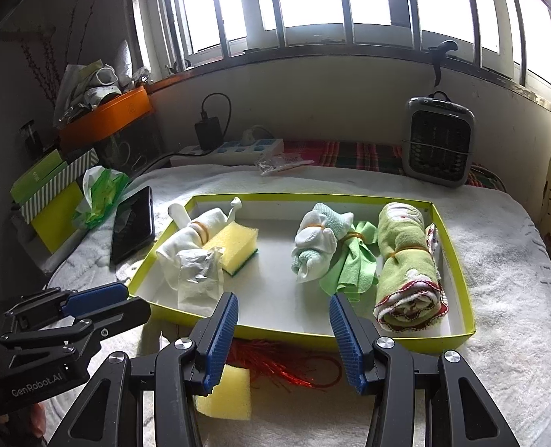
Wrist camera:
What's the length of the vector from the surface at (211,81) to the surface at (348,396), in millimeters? The Euclidean distance from the surface at (211,81) to the surface at (348,396) measures 617 millimeters.
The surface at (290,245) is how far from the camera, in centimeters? The range from the camera to the surface at (290,245) is 23.0 centimeters.
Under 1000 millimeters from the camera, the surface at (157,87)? Yes
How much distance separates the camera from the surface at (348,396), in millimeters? Looking through the camera, the surface at (348,396) is about 119 millimeters away.
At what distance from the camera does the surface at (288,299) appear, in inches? In this image, the depth of the surface at (288,299) is roughly 7.2 inches.
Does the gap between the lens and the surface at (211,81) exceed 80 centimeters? No
